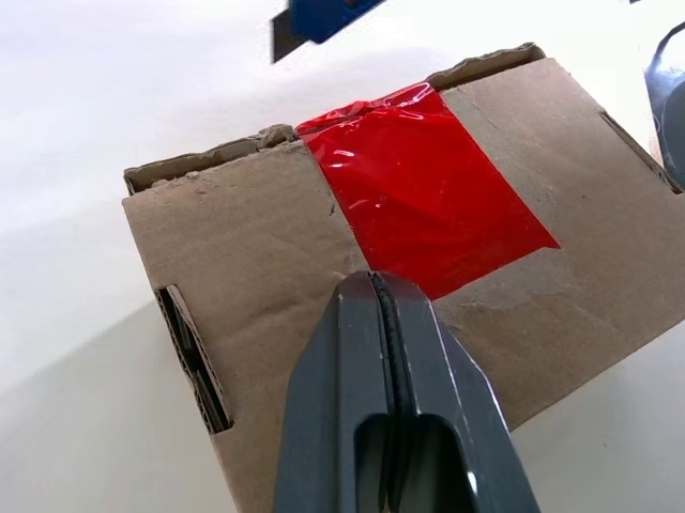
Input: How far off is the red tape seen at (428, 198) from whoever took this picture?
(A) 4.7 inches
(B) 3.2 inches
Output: A
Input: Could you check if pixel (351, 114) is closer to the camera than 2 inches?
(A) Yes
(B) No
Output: B
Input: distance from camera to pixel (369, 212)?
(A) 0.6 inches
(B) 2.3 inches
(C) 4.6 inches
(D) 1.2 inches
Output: C
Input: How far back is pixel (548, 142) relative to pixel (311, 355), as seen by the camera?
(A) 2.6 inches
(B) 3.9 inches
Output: A
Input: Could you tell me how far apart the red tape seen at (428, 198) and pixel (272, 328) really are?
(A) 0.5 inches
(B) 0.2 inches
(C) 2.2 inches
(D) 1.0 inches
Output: C
